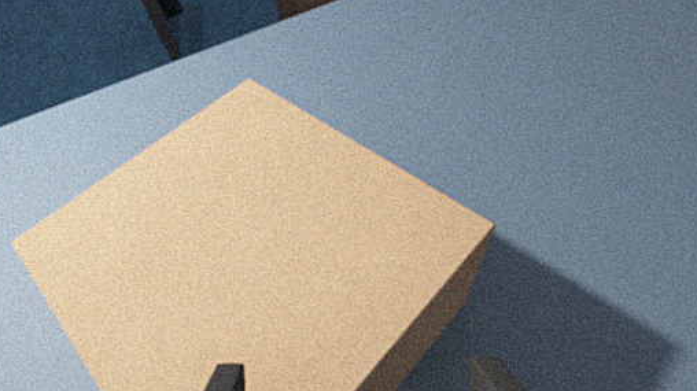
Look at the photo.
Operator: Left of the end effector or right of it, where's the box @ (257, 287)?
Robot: Relative to the end effector, the box @ (257, 287) falls on the left.
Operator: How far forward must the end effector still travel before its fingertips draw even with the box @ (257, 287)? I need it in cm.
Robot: The approach depth from the fingertips to the box @ (257, 287) is about 3.3cm.
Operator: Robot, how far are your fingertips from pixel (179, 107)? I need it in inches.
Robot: The separation between the fingertips and pixel (179, 107) measures 12.4in.
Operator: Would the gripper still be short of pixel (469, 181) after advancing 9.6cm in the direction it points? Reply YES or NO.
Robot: YES
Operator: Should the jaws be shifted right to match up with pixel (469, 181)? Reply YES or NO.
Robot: YES
